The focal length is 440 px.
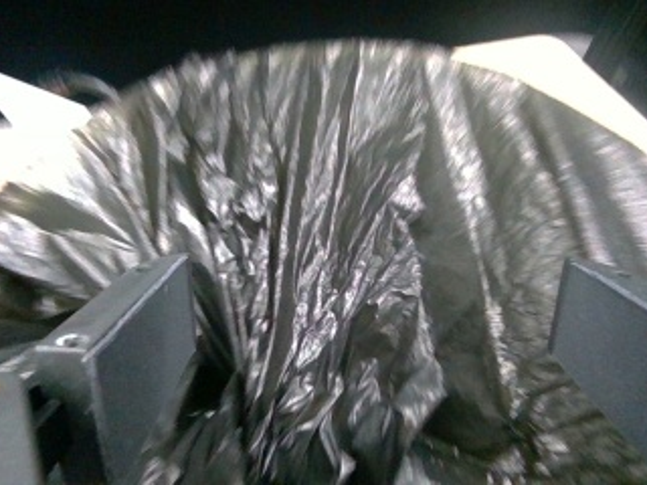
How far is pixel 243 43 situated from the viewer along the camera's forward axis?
1.112m

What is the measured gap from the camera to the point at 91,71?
1070 millimetres

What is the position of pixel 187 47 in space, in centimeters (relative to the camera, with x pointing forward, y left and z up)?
(108.2, 33.6, 48.1)

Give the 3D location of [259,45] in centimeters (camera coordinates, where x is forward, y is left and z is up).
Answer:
(112.6, 16.3, 50.6)

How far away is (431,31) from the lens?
1239 mm

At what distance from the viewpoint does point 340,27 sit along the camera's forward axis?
1146mm

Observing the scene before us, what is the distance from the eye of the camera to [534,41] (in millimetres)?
550

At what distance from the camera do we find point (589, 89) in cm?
48.6

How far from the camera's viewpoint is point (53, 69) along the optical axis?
104.2 cm

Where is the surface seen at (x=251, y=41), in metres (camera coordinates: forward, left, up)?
(1.111, 0.181, 0.510)

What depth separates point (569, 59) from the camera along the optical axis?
0.524 m

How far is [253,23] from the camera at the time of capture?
3.528ft

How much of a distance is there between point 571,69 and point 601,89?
0.045 metres
